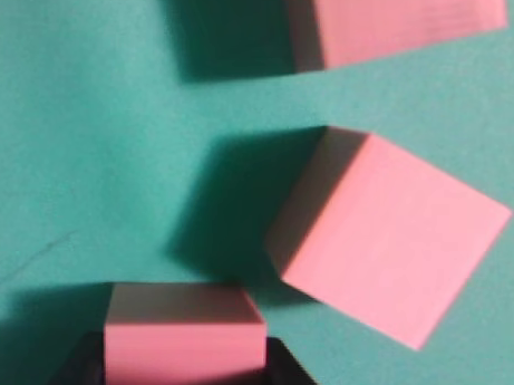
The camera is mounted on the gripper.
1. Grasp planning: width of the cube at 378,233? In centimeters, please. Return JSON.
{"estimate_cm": 3.9}
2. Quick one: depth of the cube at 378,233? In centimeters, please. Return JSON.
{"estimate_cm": 9.7}
